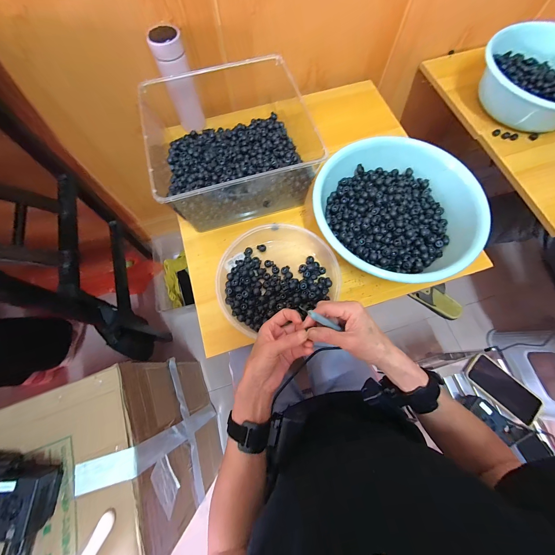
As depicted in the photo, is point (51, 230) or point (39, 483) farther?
point (51, 230)

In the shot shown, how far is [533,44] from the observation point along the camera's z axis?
1.998 ft

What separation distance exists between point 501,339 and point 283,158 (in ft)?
3.281

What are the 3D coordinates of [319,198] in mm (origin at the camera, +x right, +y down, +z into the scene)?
(75, -142, 436)

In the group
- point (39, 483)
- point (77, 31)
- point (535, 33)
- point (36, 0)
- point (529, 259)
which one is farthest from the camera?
point (529, 259)

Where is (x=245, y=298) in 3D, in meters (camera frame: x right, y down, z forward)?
(-0.060, 0.039, 0.450)

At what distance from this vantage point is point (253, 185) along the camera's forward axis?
0.461 meters

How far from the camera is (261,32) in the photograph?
0.541m

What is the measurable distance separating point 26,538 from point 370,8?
1.194 m

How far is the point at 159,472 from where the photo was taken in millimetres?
461

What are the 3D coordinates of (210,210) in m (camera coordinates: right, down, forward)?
(-0.126, -0.126, 0.454)

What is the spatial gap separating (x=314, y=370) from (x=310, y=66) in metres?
0.779

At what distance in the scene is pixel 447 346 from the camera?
2.968 feet

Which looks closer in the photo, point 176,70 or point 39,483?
point 39,483

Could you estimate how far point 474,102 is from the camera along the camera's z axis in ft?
2.100

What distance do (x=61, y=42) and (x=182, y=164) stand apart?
1.120ft

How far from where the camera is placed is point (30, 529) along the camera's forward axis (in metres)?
0.348

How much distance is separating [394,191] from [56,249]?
710 mm

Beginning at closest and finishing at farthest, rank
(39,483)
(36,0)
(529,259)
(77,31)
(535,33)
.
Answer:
(39,483), (36,0), (77,31), (535,33), (529,259)

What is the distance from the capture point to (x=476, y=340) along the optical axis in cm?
93.4

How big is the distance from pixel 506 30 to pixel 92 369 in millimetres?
1542

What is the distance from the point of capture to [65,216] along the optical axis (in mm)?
552
